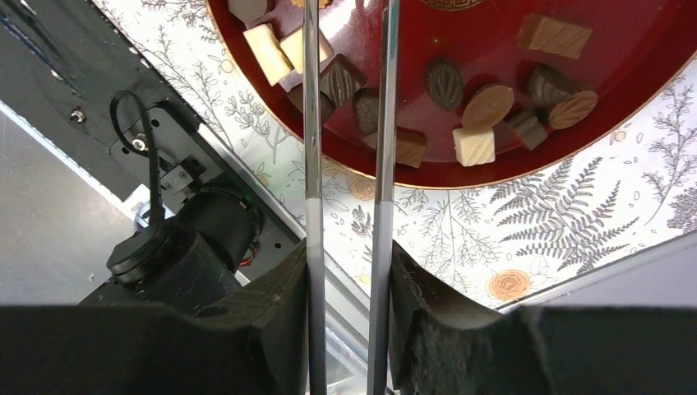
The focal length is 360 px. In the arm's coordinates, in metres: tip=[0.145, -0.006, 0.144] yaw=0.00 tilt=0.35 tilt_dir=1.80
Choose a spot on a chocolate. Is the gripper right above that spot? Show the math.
Chocolate: at (552, 36)
Going straight down, the gripper lands at: (365, 135)
Gap right in the image ≈ 0.112 m
Gap up in the image ≈ 0.068 m
Image right, in the arm's axes = (cos(yaw), sin(yaw)) = (cos(0.00), sin(0.00)) = (1.000, 0.000)
Image up, in the arm's axes = (-sin(yaw), cos(yaw)) = (0.000, 1.000)
Move = gap right × image right + gap up × image up = 0.112 × (1.000, 0.000) + 0.068 × (0.000, 1.000) = (0.112, 0.068) m
Target = tip + move = (0.145, -0.006) + (0.112, 0.068) = (0.257, 0.062) m
Distance to move = √(0.112² + 0.068²) = 0.131 m
Lined up (within 0.02 m)? 0.131 ≥ 0.02, so no
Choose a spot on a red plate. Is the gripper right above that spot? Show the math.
Red plate: at (642, 44)
Going straight down, the gripper lands at: (365, 135)
Gap right in the image ≈ 0.175 m
Gap up in the image ≈ 0.062 m
Image right, in the arm's axes = (cos(yaw), sin(yaw)) = (cos(0.00), sin(0.00)) = (1.000, 0.000)
Image up, in the arm's axes = (-sin(yaw), cos(yaw)) = (0.000, 1.000)
Move = gap right × image right + gap up × image up = 0.175 × (1.000, 0.000) + 0.062 × (0.000, 1.000) = (0.175, 0.062) m
Target = tip + move = (0.145, -0.006) + (0.175, 0.062) = (0.320, 0.056) m
Distance to move = √(0.175² + 0.062²) = 0.186 m
Lined up (within 0.02 m)? 0.186 ≥ 0.02, so no
